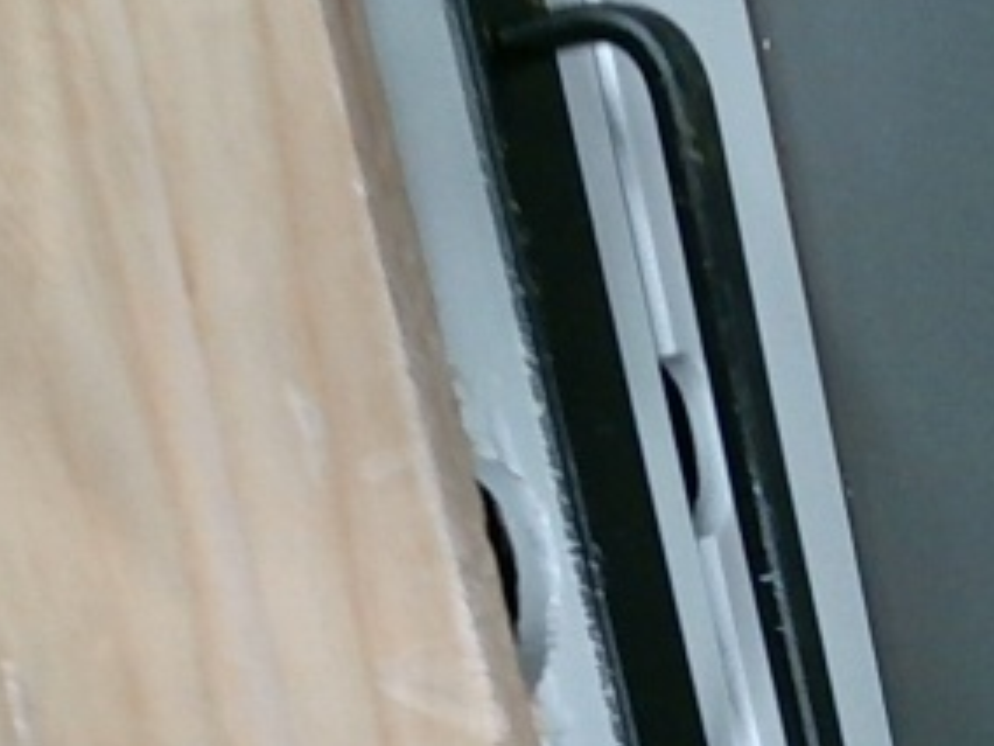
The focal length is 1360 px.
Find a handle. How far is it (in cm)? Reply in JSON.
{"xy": [516, 36], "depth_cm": 22.6}
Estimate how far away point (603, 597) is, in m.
0.239
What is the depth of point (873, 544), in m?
0.396
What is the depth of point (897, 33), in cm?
35.8
